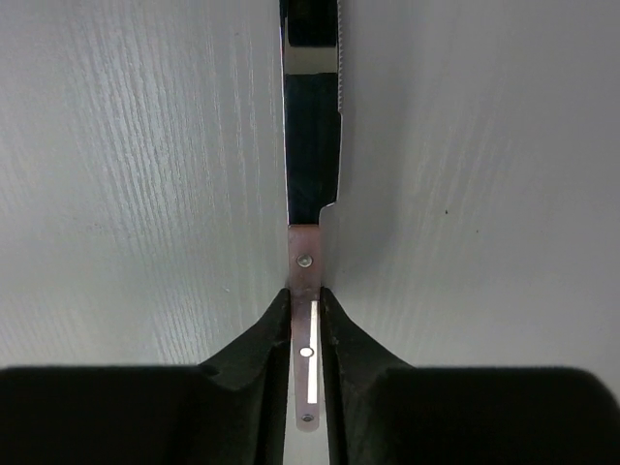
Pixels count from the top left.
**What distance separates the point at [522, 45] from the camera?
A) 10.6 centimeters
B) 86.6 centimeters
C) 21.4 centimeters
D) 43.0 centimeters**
A)

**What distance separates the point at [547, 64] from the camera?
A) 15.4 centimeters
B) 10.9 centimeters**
B)

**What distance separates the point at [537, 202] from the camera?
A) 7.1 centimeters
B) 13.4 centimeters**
B)

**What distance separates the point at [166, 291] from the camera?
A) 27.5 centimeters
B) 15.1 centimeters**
B)

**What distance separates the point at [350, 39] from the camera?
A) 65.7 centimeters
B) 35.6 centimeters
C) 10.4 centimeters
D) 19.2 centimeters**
C)

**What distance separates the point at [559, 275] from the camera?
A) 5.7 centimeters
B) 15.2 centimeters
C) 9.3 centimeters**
B)

